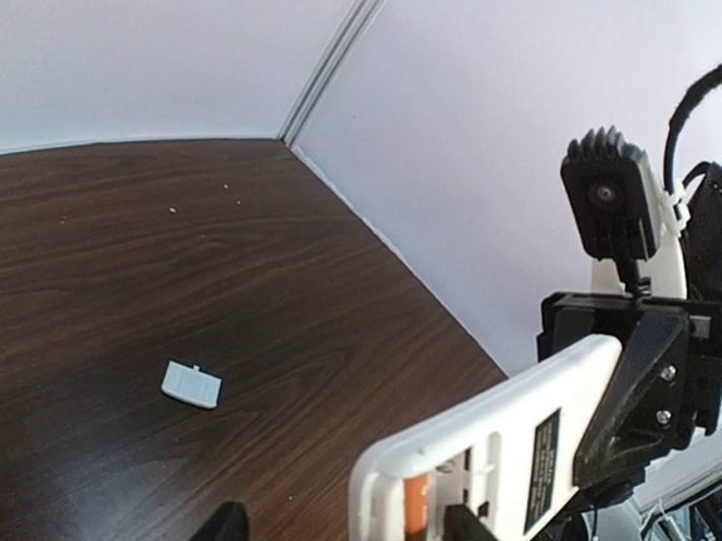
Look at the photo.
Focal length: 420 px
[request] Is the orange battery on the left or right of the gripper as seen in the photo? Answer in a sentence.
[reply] Horizontally, the orange battery is offset from the gripper to the right.
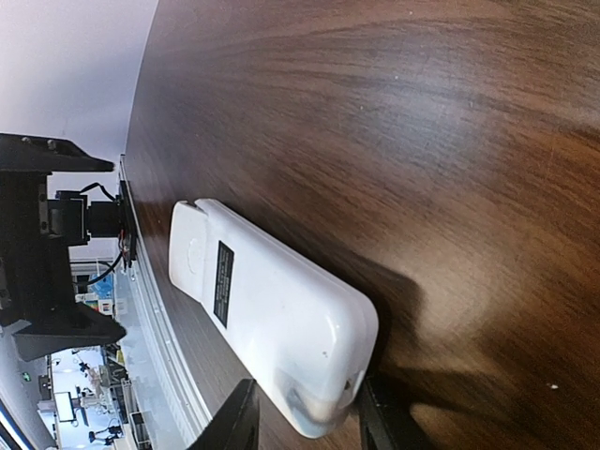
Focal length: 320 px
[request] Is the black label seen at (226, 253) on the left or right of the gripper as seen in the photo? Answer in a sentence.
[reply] Horizontally, the black label is offset from the gripper to the left.
